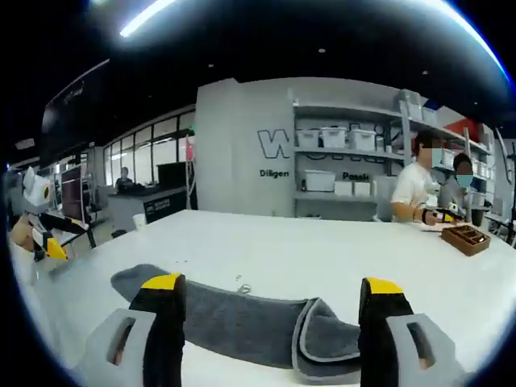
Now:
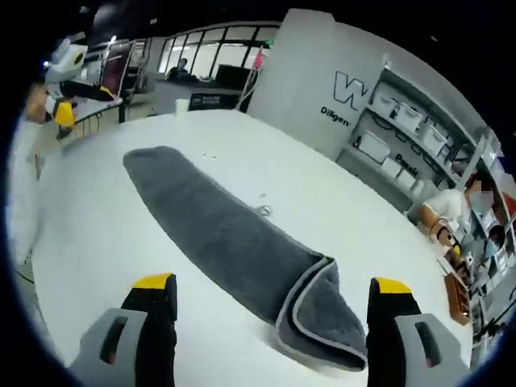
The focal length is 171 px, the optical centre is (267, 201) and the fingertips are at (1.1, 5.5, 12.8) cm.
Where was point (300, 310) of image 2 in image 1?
[307, 346]
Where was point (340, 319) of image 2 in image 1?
[347, 337]
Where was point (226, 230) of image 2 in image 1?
[220, 316]
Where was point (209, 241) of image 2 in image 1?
[209, 329]
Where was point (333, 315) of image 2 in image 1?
[339, 337]
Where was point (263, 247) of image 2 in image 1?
[256, 316]
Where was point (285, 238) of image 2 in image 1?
[272, 302]
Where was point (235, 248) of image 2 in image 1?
[235, 326]
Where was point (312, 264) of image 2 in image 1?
[301, 310]
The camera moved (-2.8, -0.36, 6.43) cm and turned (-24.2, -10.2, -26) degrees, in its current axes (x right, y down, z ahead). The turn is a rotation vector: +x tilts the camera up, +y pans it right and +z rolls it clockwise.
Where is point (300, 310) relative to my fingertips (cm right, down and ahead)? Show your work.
Match in image 1: (307, 346)
Lens distortion: too large to triangulate
Depth by eye ≈ 20.9 cm
Right of the camera ≈ 4.8 cm
Down from the camera ≈ 15.8 cm
Offset = (right, down, depth) - fingertips = (4.8, 15.8, 20.9) - (1.1, 5.5, 12.8) = (3.7, 10.3, 8.1) cm
If I closed now, would that point be between the fingertips? no
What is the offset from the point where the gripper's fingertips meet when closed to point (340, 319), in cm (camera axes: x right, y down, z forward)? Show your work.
Match in image 1: (347, 337)
Lens distortion: too large to triangulate
Depth by eye ≈ 20.6 cm
Right of the camera ≈ 11.7 cm
Down from the camera ≈ 18.9 cm
Offset = (right, down, depth) - fingertips = (11.7, 18.9, 20.6) - (1.1, 5.5, 12.8) = (10.6, 13.4, 7.8) cm
If I closed now, would that point be between the fingertips? no
